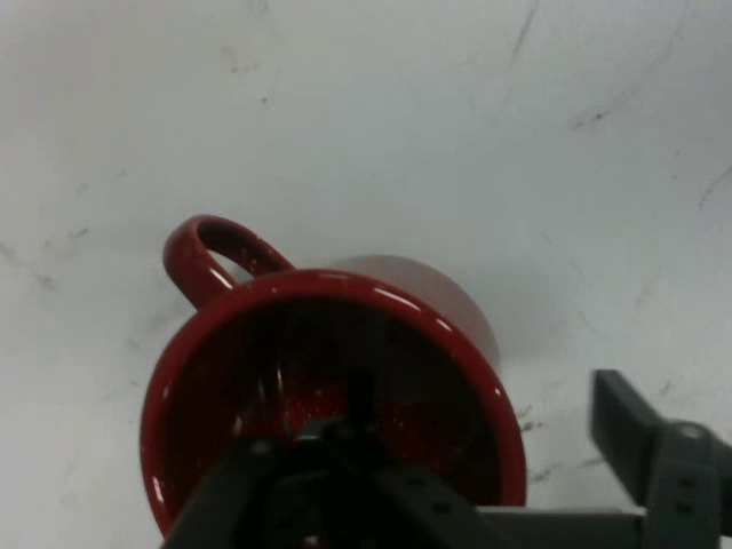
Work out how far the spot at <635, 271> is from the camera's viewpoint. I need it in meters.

Looks like 0.230 m.

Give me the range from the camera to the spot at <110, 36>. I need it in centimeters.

I'd estimate 25.2 cm.

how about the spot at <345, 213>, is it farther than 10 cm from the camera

Yep.

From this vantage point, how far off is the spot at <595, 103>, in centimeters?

The camera is 22.4 cm from the spot at <595, 103>.

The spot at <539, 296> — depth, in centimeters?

Its depth is about 23.7 cm.

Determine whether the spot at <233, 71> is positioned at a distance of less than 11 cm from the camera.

Nope.

